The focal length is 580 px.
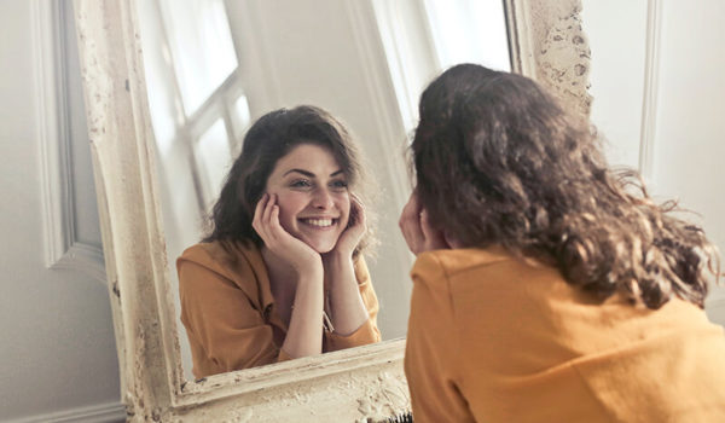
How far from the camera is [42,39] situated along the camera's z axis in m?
1.12

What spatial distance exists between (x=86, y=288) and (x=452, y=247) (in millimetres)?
743

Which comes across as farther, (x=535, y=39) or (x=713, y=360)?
(x=535, y=39)

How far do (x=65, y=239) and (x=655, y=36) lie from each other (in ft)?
5.76

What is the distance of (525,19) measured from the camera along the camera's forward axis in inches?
55.4

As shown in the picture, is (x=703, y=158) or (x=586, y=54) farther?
(x=703, y=158)

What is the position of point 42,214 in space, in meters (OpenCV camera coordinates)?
(-0.62, 0.01, 1.12)

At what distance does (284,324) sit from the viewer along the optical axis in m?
1.09

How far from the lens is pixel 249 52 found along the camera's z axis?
1.11 m

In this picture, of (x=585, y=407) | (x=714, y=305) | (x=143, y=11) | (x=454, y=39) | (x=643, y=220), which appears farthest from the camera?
(x=714, y=305)

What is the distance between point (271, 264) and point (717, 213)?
5.28 ft

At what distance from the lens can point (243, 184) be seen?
108 centimetres

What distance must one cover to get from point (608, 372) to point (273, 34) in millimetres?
845

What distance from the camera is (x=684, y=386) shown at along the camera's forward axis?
663 mm

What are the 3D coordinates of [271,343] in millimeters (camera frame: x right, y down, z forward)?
(-168, 244, 1075)

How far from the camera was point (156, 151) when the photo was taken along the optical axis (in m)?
1.02

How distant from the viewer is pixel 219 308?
104 cm

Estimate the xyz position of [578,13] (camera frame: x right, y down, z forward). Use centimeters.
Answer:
(53, -48, 142)

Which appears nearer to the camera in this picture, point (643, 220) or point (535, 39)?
point (643, 220)

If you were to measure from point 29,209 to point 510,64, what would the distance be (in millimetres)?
1095

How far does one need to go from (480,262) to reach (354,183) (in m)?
0.50

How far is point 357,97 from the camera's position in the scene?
1.20 m

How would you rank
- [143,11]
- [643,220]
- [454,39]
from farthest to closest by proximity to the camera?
[454,39] → [143,11] → [643,220]
